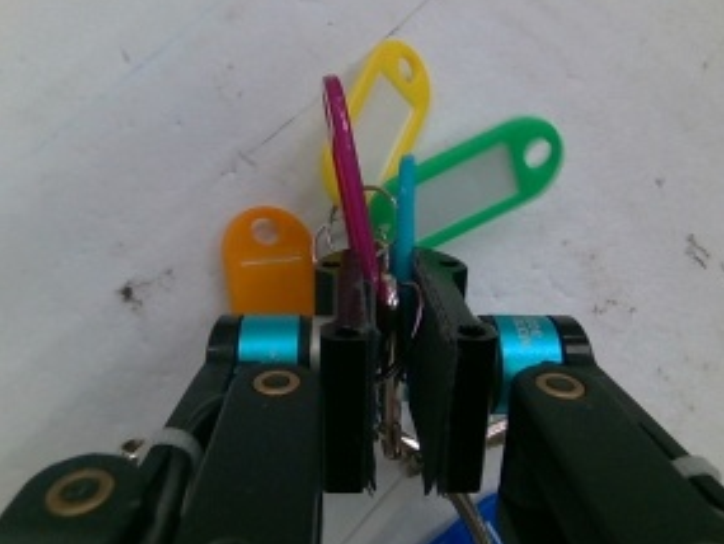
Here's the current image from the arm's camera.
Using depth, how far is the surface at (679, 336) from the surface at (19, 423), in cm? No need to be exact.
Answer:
~16 centimeters
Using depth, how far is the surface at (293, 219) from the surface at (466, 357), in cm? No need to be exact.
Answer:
~6 centimeters
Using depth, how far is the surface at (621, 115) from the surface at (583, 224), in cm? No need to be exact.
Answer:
~4 centimeters
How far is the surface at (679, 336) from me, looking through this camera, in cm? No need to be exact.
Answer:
~15 centimeters
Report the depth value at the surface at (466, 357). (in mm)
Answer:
~79 millimeters
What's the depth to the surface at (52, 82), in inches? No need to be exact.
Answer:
~5 inches
